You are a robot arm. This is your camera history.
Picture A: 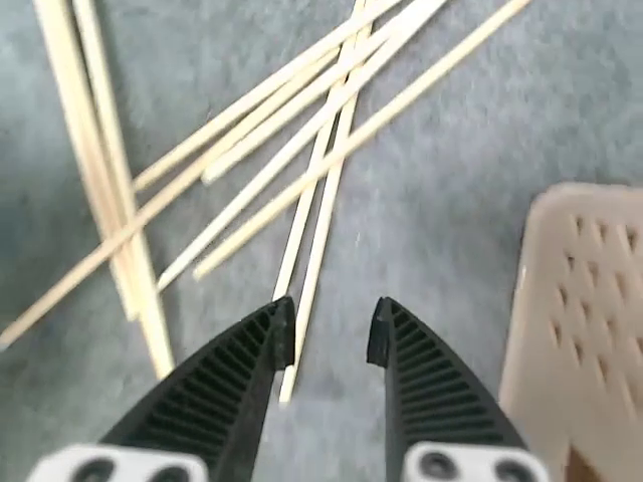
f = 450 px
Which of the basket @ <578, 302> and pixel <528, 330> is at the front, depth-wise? The basket @ <578, 302> is closer.
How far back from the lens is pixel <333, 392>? The camera is 22.5 cm from pixel <333, 392>.
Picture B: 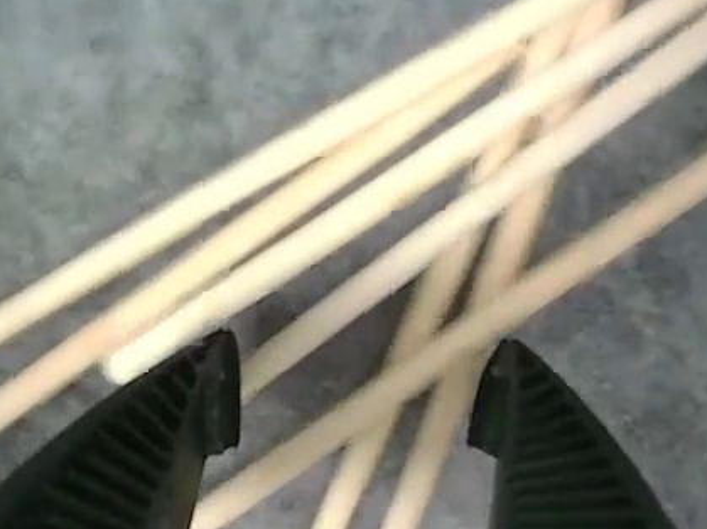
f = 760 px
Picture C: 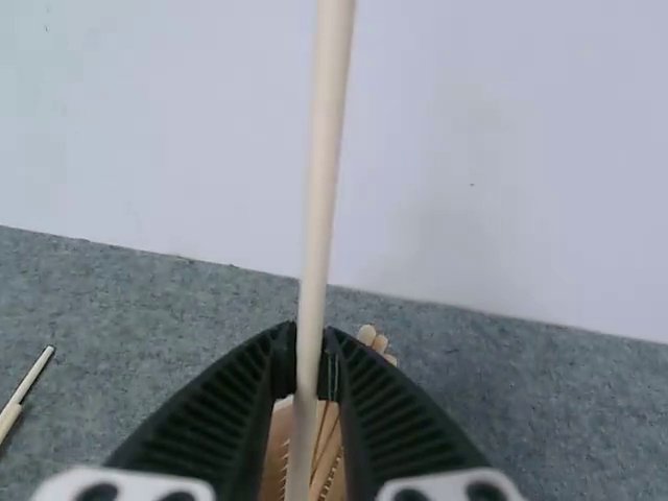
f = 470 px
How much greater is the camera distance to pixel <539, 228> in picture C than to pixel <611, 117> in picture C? Estimated 6.8 cm.
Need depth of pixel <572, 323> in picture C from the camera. 40.7 cm or so.
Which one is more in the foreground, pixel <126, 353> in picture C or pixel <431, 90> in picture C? Pixel <431, 90> in picture C is closer.
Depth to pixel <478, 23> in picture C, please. The depth is 23.9 cm.
